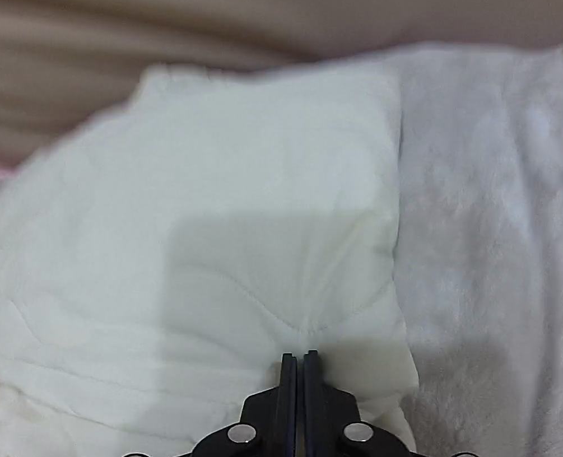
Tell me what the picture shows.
A dark two-fingered gripper is over a piece of white fabric, with soft grey fabric to the right and a blurry brownish backdrop behind.
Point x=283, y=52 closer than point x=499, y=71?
No
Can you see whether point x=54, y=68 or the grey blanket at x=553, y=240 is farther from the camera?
Point x=54, y=68
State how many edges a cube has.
12 edges
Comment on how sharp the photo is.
Soft and somewhat blurry
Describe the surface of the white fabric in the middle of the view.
It is plain and unpatterned, with soft creases and folds running across its lower part.
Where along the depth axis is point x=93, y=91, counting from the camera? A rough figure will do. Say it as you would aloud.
Fourteen inches
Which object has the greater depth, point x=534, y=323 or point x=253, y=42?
Point x=253, y=42
